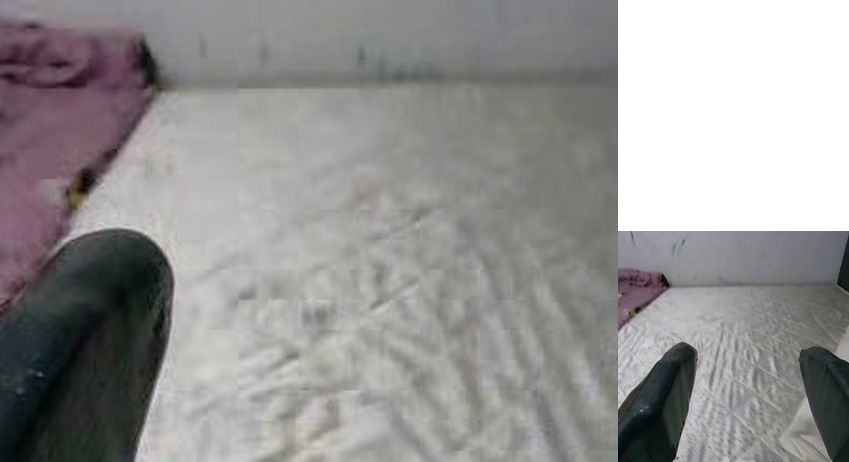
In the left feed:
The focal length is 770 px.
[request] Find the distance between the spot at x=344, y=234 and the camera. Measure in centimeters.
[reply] 94.2 centimeters
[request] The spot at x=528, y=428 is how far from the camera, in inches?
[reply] 25.0 inches
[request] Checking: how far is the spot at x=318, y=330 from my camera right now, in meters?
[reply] 0.774 meters
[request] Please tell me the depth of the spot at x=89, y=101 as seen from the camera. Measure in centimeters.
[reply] 130.3 centimeters
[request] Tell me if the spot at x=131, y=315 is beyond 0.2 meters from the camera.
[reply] nope
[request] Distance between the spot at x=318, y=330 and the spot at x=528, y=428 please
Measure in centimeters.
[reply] 23.4 centimeters
